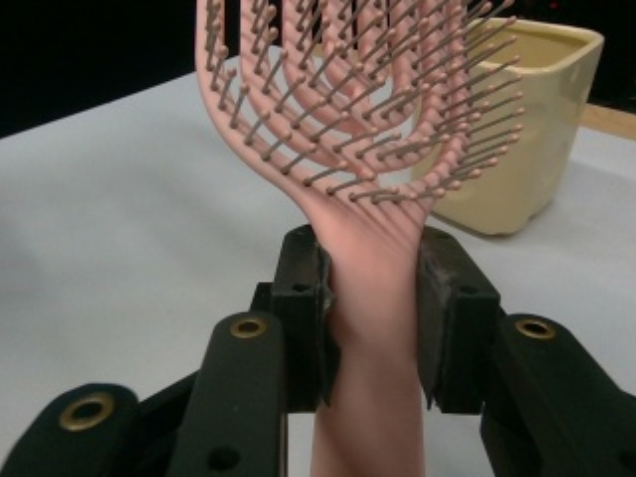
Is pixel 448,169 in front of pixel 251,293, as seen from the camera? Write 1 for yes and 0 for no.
1

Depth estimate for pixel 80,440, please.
Along the camera's viewing axis, pixel 80,440 is 5.2 centimeters out.

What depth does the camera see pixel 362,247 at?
The camera sees pixel 362,247 at a depth of 8.2 centimeters.

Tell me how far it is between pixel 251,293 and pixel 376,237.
A straight line from pixel 251,293 to pixel 376,237 would be 18.8 centimeters long.

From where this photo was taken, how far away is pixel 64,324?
Seen from the camera, pixel 64,324 lies at a depth of 25.4 centimeters.

